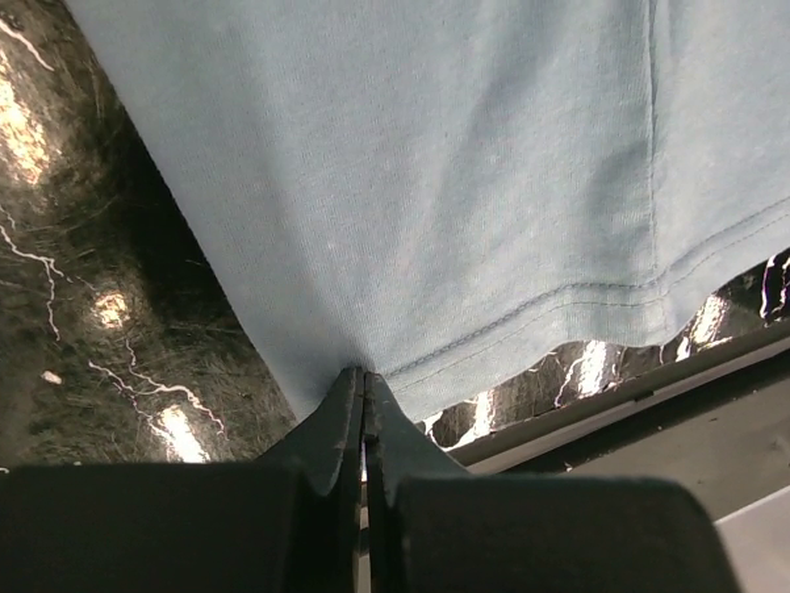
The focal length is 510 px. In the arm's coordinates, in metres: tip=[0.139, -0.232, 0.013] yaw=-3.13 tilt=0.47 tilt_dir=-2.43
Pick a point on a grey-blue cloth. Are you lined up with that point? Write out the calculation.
Grey-blue cloth: at (431, 191)
Where the gripper would land: (364, 386)
Offset right in the image ≈ 0.019 m
Offset up in the image ≈ 0.055 m
Image right, in the arm's axes = (cos(yaw), sin(yaw)) = (cos(-3.13), sin(-3.13)) = (-1.000, -0.012)
Image up, in the arm's axes = (-sin(yaw), cos(yaw)) = (0.012, -1.000)
Move = offset right × image right + offset up × image up = 0.019 × (-1.000, -0.012) + 0.055 × (0.012, -1.000) = (-0.018, -0.055) m
Goal = tip + move = (0.139, -0.232) + (-0.018, -0.055) = (0.121, -0.287) m
Distance to move = √((-0.018)² + (-0.055)²) = 0.058 m
Lined up (within 0.02 m)? 0.058 ≥ 0.02, so no
